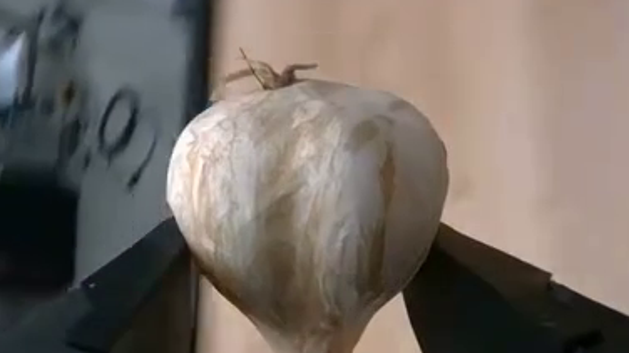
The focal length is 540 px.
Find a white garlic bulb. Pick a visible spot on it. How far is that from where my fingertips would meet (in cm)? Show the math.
Where the fingertips would meet: pixel (293, 247), depth ≈ 11.0 cm
White garlic bulb: pixel (308, 208), depth ≈ 7.9 cm
Forward = object depth − fingertip depth = 7.9 − 11.0 = -3.1 cm
Right of the fingertips ≈ -0.1 cm
Down from the fingertips ≈ -1.1 cm
Total distance = √(forward² + right² + down²) = √((-3.1)² + (-0.1)² + (-1.1)²) = 3.3 cm
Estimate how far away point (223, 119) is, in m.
0.090
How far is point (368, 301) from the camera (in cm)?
8.4
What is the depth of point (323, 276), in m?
0.081
